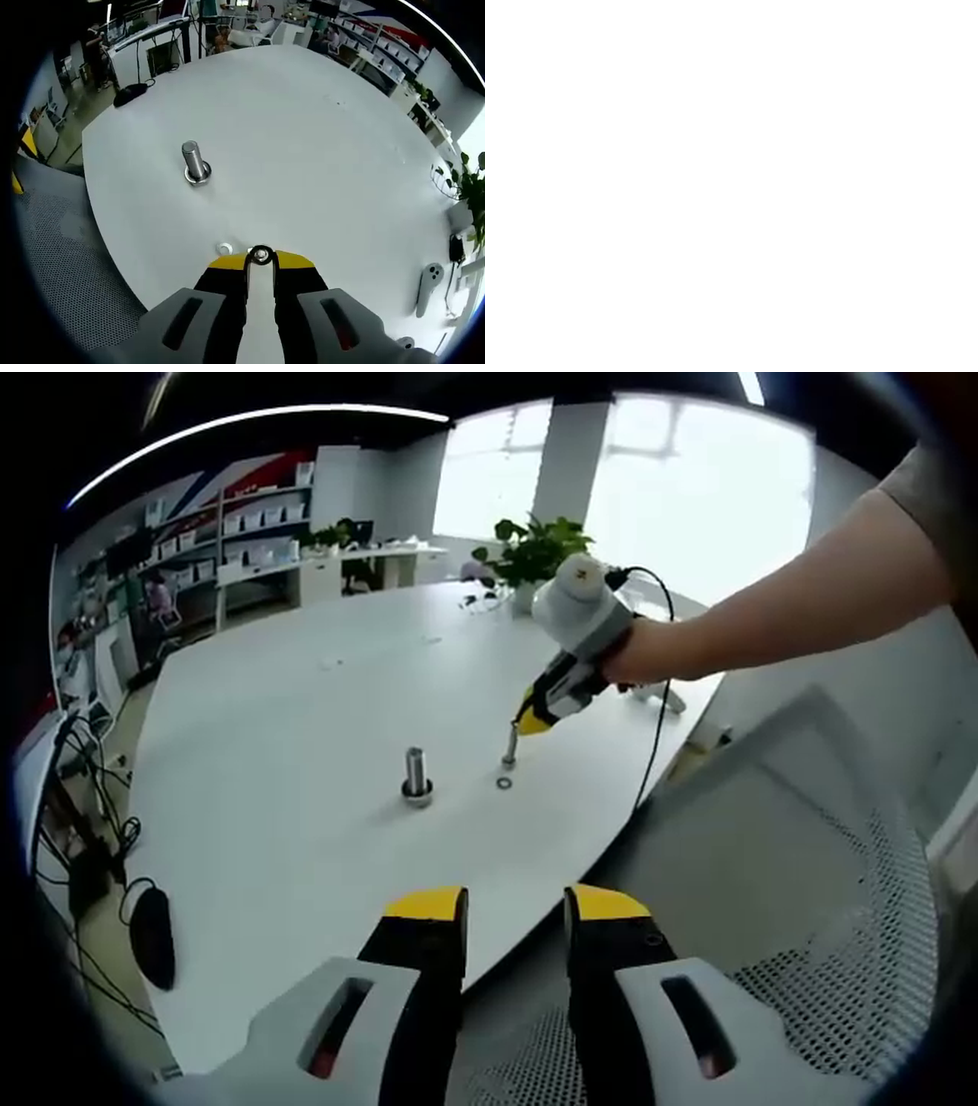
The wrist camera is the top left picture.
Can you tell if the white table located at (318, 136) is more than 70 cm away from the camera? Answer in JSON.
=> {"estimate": false}
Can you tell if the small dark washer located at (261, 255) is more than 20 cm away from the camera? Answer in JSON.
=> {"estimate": false}
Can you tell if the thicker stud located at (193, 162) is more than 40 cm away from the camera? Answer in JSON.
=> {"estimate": false}
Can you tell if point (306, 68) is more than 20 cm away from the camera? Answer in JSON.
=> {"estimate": true}
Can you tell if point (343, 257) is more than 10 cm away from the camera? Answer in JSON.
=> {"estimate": true}
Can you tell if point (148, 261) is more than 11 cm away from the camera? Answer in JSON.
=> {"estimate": true}
